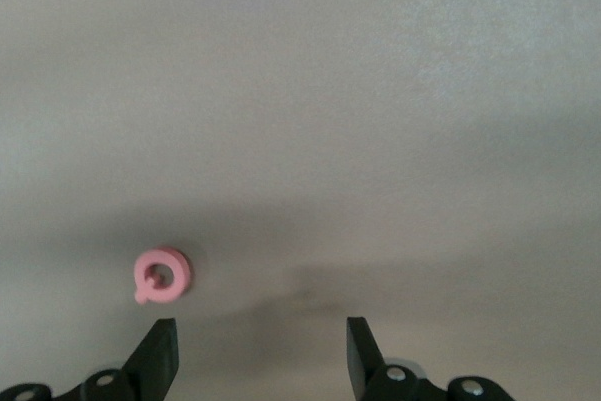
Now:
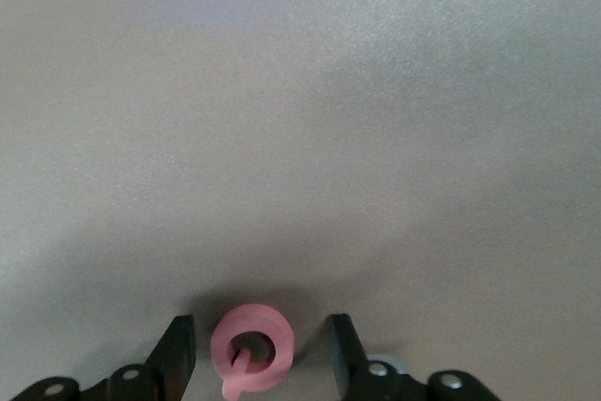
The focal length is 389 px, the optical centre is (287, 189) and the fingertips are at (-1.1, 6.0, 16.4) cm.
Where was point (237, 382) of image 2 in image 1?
[146, 292]
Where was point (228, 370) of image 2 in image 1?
[142, 283]
